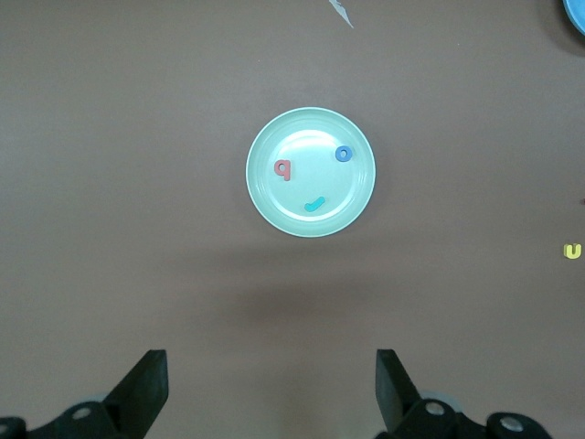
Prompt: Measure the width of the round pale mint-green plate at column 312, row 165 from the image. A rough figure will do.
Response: Looks like 198 millimetres.

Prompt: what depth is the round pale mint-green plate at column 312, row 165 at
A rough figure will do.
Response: The depth is 560 millimetres.

